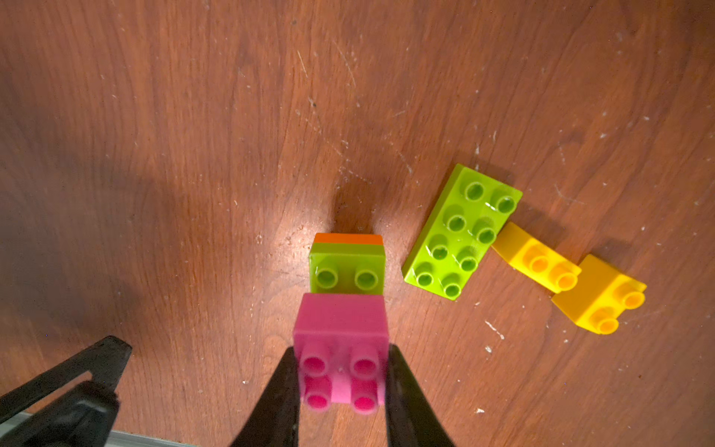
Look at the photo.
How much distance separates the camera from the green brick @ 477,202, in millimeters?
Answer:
120 millimeters
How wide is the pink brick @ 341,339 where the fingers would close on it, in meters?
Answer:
0.030 meters
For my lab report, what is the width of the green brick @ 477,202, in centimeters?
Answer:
3.3 centimeters
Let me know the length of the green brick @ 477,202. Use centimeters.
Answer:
6.2 centimeters
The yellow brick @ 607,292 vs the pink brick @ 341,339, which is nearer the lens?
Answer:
the pink brick
